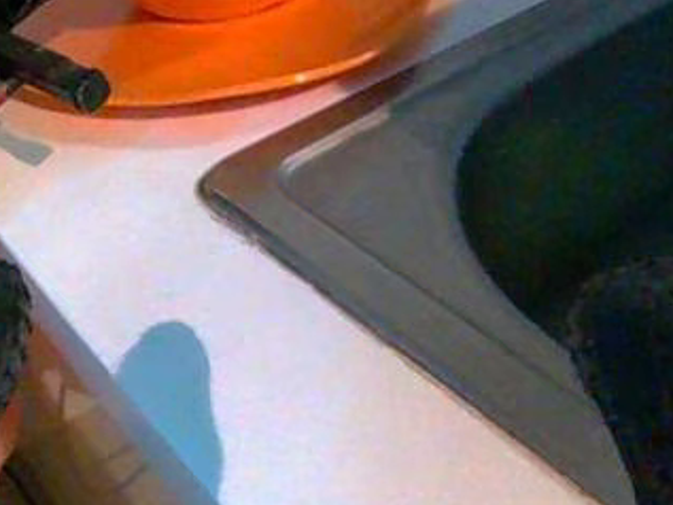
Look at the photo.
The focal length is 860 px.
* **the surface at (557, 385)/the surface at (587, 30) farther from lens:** surface at (587, 30)
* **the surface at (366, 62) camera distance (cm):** 35.4
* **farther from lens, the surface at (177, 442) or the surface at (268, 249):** surface at (268, 249)
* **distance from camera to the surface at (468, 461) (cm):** 20.7
